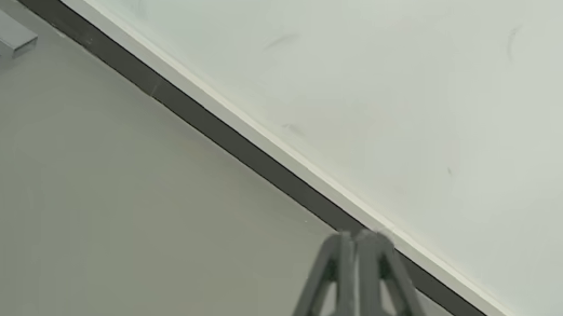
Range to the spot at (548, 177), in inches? Around 25.4 inches.
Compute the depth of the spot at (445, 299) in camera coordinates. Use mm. Around 797 millimeters.
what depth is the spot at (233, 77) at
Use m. Around 0.718 meters.
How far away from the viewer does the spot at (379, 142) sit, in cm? Around 69.9 centimeters.
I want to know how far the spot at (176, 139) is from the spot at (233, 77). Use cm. Around 11.6 centimeters.
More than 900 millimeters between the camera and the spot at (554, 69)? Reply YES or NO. NO.
